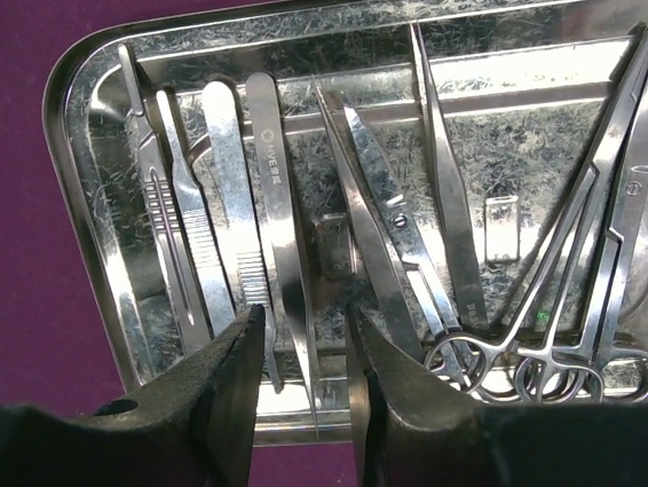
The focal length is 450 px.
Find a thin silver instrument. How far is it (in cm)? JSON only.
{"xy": [216, 97], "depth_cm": 15.2}
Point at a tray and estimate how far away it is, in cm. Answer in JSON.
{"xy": [527, 44], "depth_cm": 14.0}
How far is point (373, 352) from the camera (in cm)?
10.0
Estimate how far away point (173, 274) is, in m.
0.174
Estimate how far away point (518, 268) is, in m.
0.163
